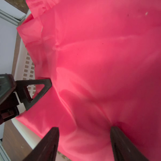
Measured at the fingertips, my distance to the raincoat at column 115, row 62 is 3.0 inches.
